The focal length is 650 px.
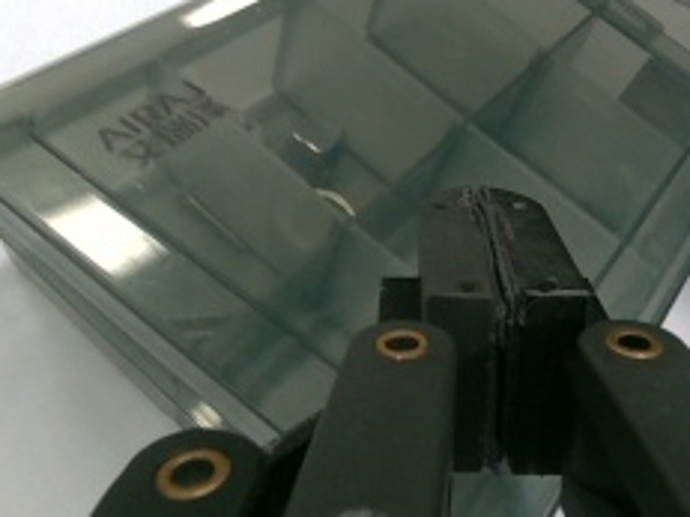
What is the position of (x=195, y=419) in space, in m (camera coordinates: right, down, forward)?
(-0.032, 0.036, 0.148)

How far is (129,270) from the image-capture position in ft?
0.440

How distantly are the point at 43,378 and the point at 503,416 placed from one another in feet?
0.388

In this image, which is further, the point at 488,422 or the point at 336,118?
the point at 336,118

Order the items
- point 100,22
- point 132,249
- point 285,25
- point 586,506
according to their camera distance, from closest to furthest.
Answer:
point 586,506, point 132,249, point 285,25, point 100,22

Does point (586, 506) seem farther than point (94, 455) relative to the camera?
No

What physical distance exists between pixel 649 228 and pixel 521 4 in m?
0.098

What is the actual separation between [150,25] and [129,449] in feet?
0.343

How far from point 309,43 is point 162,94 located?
53 millimetres

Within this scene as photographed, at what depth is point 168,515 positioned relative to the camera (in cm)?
5.6

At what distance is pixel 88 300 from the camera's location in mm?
135

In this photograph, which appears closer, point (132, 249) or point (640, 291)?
point (132, 249)

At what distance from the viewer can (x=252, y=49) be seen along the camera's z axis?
0.616 ft

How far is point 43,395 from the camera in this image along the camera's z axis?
0.156 metres

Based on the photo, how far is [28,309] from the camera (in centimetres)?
16.5

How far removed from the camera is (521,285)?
0.080 m

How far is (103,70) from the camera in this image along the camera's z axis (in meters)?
0.159

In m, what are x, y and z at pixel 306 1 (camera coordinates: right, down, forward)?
(-0.011, -0.078, 0.196)

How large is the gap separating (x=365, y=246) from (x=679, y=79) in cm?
14.4

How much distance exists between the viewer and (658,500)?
0.173 ft

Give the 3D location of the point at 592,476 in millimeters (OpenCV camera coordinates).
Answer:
(28, 25, 71)

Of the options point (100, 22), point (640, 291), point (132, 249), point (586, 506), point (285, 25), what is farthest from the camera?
point (100, 22)
